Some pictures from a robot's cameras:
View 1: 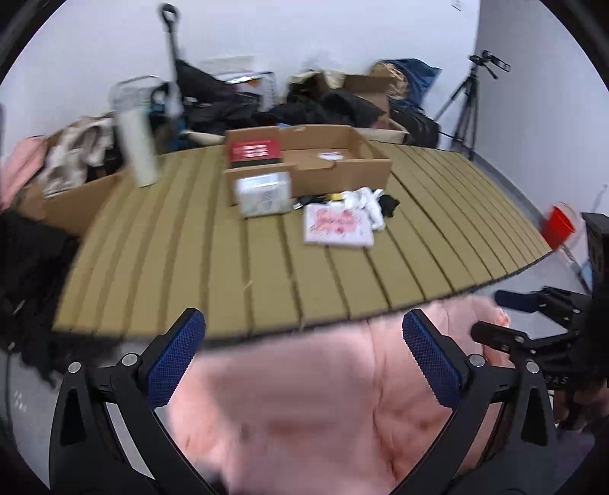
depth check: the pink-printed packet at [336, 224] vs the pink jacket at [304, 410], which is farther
the pink-printed packet

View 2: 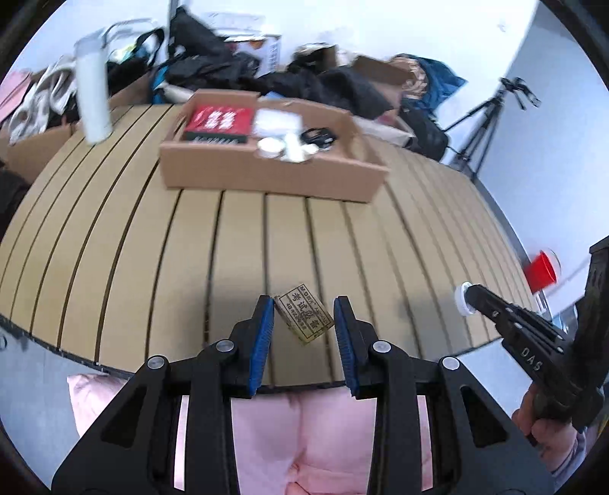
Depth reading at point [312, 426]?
164 millimeters

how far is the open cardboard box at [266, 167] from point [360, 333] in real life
239 millimeters

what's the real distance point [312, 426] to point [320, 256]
188 millimeters

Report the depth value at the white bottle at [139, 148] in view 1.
383 millimeters

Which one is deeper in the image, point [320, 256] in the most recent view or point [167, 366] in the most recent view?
point [320, 256] in the most recent view

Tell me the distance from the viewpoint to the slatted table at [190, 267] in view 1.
305 millimeters

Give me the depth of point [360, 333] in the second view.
85 millimeters

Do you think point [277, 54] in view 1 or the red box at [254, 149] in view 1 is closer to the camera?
the red box at [254, 149] in view 1

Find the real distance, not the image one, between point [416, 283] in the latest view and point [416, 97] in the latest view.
923 millimeters

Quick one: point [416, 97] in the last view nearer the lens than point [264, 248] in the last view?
no

